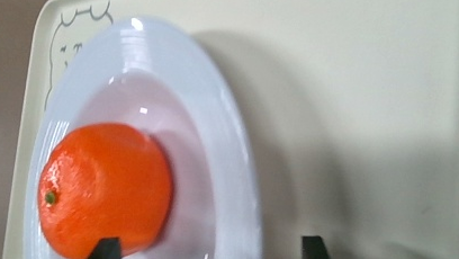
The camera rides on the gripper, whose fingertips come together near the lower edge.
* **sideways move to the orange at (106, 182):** 2 inches left
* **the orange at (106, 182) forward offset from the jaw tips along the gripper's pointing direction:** 2 inches
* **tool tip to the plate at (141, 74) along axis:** 3 inches
